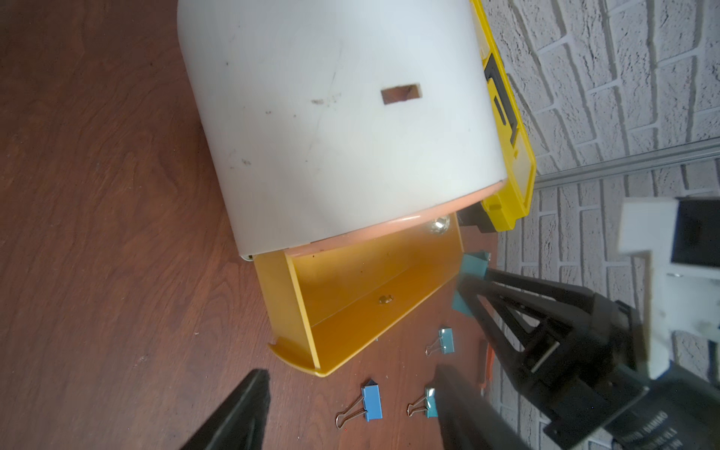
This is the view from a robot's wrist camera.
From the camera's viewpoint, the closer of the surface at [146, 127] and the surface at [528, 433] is the surface at [146, 127].
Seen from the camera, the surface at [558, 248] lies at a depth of 0.710 m.
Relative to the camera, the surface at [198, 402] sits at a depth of 0.263 m.
